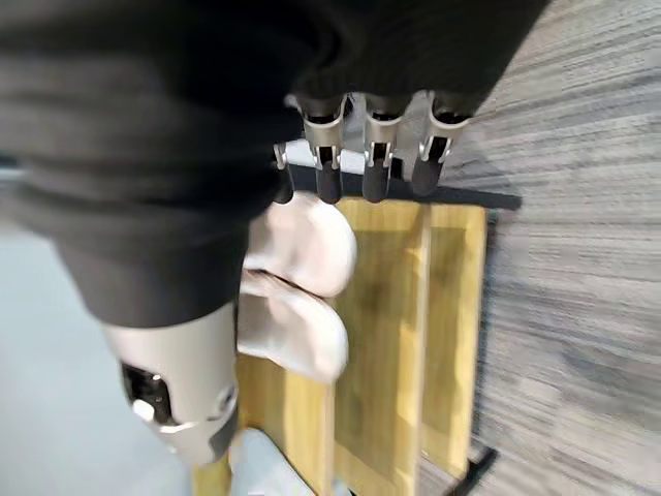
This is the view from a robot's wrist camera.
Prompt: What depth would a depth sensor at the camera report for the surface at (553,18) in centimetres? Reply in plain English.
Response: Roughly 54.8 cm.

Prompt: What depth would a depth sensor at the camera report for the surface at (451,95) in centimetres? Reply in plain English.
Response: Roughly 8.8 cm.

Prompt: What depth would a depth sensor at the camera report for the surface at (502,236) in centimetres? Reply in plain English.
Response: Roughly 64.4 cm.

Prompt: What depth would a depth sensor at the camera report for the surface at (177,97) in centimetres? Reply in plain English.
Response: Roughly 4.1 cm.

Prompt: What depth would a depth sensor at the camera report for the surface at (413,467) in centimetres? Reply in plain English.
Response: Roughly 50.9 cm.

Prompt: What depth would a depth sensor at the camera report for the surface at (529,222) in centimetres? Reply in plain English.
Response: Roughly 60.7 cm.

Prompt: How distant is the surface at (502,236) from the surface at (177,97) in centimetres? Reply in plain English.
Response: Estimated: 71.6 cm.

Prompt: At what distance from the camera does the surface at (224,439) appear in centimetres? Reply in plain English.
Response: 8.0 cm.

